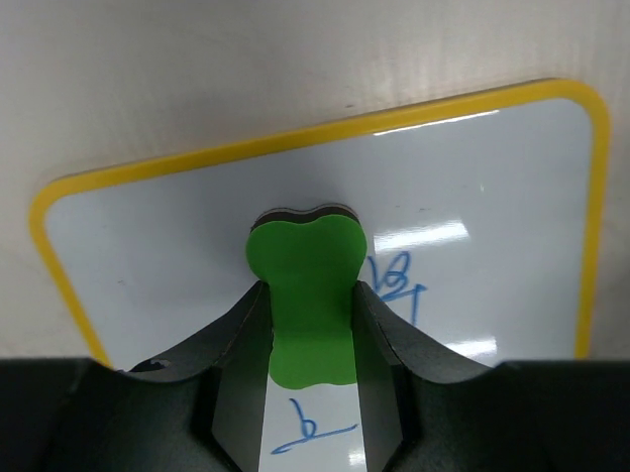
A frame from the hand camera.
For the log: distance between the green peanut-shaped eraser at x=307, y=298 and the point at x=320, y=320, in inches? -> 0.4
The point at x=219, y=444 vs the green peanut-shaped eraser at x=307, y=298: is the first one nearer the camera? -> Yes
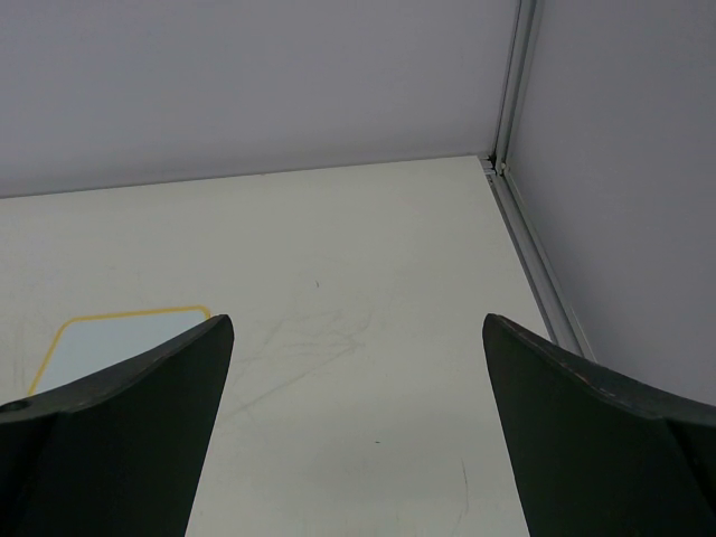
For the log: distance between the point at x=177, y=124 and the whiteboard at x=112, y=341, in inches? -> 15.6
The whiteboard at x=112, y=341 vs the point at x=177, y=124: is the first one nearer the camera? -> Yes
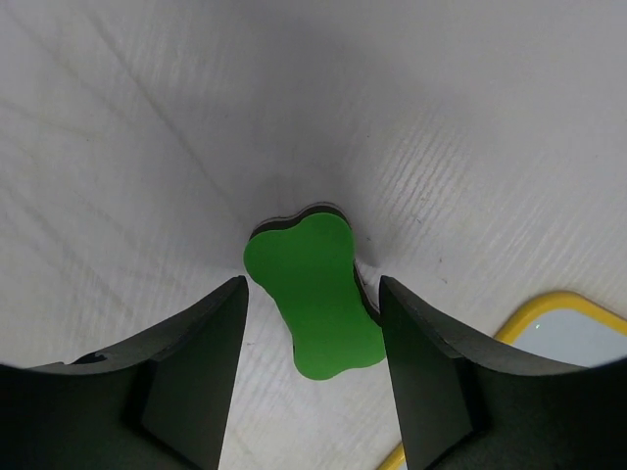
For the log: distance between the green peanut-shaped eraser at x=315, y=295 and the point at x=156, y=168, in inches? -> 3.1
